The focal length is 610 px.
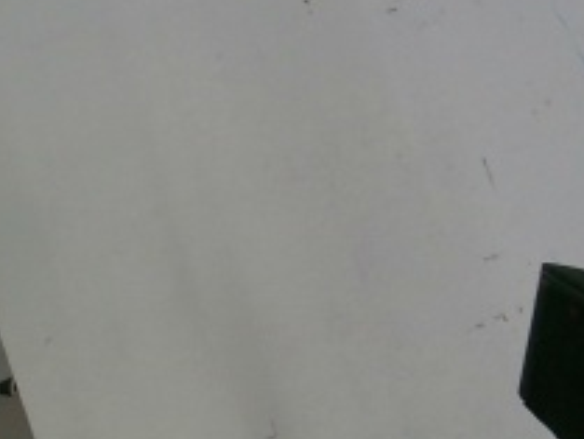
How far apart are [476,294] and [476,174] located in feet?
0.183

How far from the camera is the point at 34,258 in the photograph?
0.860 feet

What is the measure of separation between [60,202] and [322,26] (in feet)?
0.491

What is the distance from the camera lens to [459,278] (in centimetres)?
28.9

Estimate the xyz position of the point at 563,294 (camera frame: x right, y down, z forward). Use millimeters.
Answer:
(39, 11, 94)

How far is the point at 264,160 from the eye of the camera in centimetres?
28.5

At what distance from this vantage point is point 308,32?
0.299 metres

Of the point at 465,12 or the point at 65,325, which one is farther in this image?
the point at 465,12

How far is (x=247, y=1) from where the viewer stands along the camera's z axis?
297 millimetres

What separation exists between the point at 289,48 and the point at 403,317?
0.446 feet

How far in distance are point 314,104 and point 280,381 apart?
0.423ft

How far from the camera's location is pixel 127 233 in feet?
0.887

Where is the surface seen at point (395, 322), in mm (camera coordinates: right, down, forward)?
(45, 47, 282)

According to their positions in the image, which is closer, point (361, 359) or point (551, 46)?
point (361, 359)

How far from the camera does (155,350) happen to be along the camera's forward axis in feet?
0.865

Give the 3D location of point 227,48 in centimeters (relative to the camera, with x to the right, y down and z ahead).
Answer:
(-3.1, -8.1, 29.2)

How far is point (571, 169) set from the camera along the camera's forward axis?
0.307 m

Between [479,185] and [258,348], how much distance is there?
0.417 ft

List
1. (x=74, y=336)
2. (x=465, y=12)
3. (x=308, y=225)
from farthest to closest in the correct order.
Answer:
(x=465, y=12) > (x=308, y=225) > (x=74, y=336)

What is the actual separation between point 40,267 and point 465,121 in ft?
0.685

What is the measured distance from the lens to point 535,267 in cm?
29.5

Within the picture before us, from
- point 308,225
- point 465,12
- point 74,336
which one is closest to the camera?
point 74,336

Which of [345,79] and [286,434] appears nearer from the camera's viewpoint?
[286,434]
